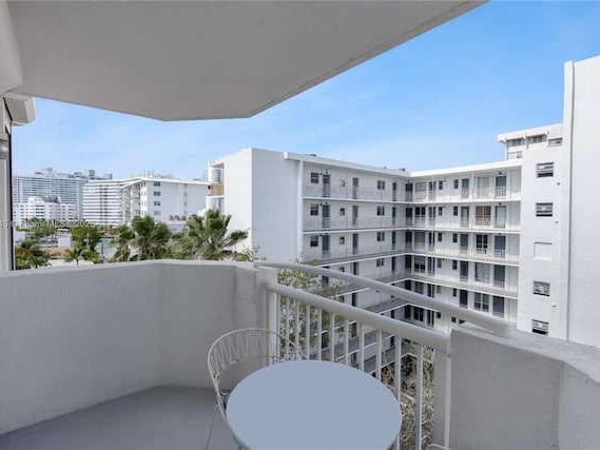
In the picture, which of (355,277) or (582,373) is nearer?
(582,373)

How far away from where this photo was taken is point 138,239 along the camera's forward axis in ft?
37.9

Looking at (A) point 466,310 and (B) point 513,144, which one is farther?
(B) point 513,144

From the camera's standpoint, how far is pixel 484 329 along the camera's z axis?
117 centimetres

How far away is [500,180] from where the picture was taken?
16.8 m

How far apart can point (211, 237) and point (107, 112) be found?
9.25 meters

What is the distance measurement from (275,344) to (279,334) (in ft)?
0.37

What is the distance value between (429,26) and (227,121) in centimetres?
221

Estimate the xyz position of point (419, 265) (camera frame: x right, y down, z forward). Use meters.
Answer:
(7.36, 2.48, 20.08)

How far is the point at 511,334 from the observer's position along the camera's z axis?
43.8 inches

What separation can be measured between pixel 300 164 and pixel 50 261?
35.5ft

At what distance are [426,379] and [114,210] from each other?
52.9ft

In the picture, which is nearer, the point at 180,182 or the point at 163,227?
the point at 163,227

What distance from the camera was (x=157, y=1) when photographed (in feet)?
4.16

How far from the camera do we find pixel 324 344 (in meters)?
9.23

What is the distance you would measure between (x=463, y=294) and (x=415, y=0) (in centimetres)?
1944

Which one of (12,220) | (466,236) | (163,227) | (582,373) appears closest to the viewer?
(582,373)

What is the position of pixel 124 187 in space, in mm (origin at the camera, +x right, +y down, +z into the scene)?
(-14791, -3205, 27201)

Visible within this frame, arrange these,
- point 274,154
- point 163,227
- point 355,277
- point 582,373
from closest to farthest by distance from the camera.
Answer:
point 582,373 < point 355,277 < point 163,227 < point 274,154

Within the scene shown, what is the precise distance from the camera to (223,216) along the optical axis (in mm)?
12241

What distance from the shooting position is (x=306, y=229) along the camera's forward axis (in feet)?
51.6

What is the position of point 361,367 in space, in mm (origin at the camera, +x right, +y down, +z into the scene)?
(303, 708, 1613)

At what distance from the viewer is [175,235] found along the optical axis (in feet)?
40.1
